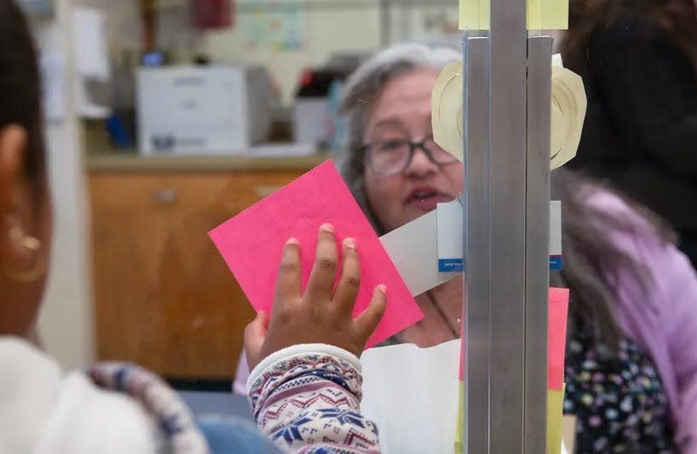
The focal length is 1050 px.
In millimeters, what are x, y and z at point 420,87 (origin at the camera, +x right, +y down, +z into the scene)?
(61, -118, 895)

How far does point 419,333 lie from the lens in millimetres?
804

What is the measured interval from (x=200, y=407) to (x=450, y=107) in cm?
28

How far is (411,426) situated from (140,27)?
123 inches

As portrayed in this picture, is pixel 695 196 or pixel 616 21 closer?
pixel 616 21

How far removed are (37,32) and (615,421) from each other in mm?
796

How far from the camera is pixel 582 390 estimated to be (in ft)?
3.66

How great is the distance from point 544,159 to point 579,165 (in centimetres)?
7

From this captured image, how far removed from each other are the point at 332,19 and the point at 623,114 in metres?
2.89

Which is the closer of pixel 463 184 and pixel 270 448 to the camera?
pixel 270 448

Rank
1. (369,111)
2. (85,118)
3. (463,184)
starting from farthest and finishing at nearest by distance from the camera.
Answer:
(85,118), (369,111), (463,184)

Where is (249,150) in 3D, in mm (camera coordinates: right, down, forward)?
(-266, -205, 2797)

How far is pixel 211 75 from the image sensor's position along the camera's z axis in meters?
3.35

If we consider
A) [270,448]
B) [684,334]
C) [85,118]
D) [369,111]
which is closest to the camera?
[270,448]

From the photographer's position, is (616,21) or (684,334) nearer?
(616,21)

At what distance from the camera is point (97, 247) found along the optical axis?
1062 mm

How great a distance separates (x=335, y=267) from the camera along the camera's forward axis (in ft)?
2.44

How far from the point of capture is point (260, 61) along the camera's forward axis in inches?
143

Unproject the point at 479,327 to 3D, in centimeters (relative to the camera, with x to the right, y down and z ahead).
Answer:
(9, 7, 73)

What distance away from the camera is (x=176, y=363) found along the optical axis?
864 millimetres

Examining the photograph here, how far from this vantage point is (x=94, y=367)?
53cm

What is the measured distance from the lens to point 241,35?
146 inches

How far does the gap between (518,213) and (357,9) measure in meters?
3.08
